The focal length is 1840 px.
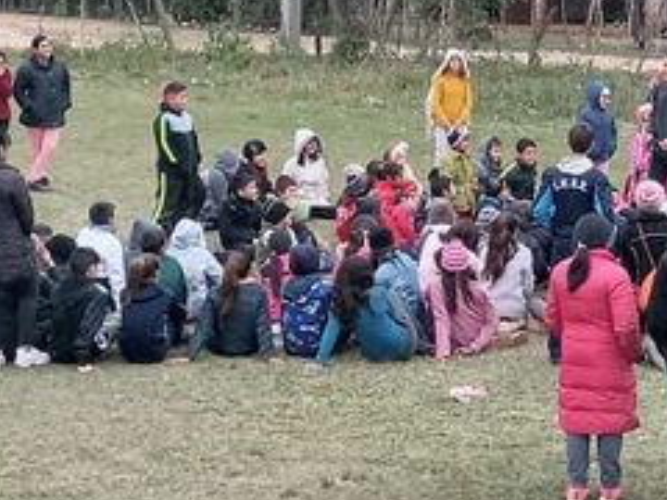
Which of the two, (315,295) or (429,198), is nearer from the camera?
(315,295)

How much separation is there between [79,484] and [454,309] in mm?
3186

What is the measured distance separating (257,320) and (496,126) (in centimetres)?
1196

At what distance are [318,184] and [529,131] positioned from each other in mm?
7263

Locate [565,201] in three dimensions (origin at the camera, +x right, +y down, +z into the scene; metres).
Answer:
(1.57, -0.33, 12.42)

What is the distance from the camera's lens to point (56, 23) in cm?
4447

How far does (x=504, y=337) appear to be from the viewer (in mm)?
11384

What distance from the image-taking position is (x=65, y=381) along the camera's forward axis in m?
10.5

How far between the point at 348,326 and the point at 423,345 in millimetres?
513

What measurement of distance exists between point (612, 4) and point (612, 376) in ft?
115

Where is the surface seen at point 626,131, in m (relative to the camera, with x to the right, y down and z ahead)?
(3.50, -1.41, 21.83)

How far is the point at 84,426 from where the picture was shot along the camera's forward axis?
957 cm

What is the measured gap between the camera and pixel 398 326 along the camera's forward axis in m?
10.9

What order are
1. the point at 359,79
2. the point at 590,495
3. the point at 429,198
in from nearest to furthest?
1. the point at 590,495
2. the point at 429,198
3. the point at 359,79

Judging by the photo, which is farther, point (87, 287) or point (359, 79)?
point (359, 79)

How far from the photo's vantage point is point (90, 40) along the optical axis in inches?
1440

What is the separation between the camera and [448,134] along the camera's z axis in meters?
16.3

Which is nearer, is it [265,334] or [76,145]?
[265,334]

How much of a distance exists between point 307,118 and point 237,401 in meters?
13.4

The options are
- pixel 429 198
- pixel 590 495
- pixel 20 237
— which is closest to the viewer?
pixel 590 495

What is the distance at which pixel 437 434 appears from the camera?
9408 mm

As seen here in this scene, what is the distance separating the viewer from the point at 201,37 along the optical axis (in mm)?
37409

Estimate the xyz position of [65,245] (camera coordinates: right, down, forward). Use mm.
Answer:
(-1574, -27, 11114)
